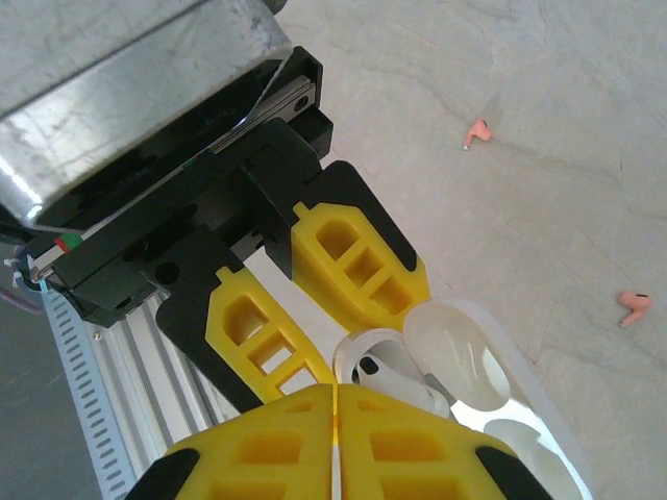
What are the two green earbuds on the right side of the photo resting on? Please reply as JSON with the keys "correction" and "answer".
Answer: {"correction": "The two earbuds are pink, not green.", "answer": "A pale, marble-like surface"}
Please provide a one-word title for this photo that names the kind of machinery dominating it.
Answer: Robotics
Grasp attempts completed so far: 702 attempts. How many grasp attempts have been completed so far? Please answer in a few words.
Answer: 702 attempts
tcp to the open case at (450, 349) along the approach axis, how far
Answer: Approx. 0.5 inches
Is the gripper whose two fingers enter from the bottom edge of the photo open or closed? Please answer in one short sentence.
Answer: The gripper is closed.
